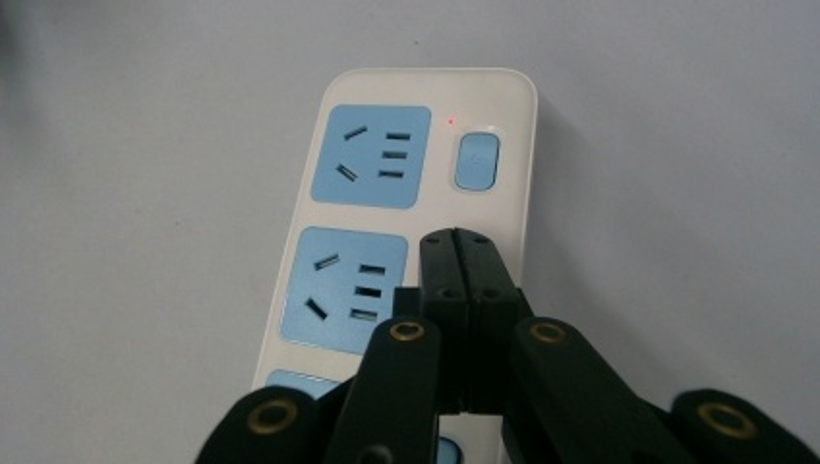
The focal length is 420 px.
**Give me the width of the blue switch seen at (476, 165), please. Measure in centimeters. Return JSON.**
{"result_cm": 1.1}

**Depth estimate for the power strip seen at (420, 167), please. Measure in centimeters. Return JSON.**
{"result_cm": 12.5}

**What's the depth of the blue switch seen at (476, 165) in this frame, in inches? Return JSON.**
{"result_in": 4.8}

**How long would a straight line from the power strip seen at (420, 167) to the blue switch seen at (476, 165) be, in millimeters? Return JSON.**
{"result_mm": 16}

